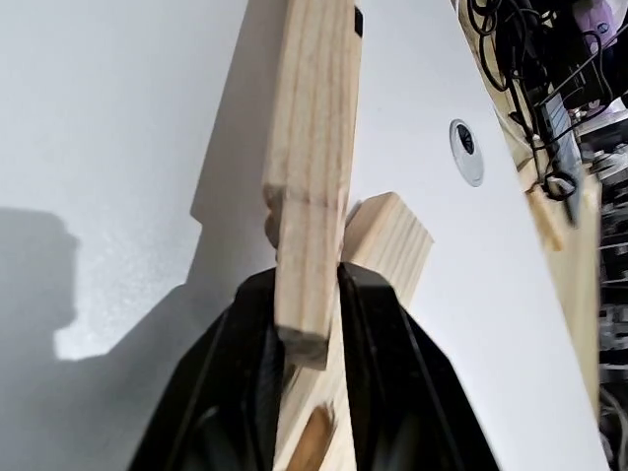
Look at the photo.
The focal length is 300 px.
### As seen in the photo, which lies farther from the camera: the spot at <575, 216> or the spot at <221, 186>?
The spot at <575, 216>

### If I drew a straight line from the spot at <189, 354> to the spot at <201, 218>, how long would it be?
5 cm

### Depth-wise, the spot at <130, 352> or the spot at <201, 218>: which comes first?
The spot at <130, 352>

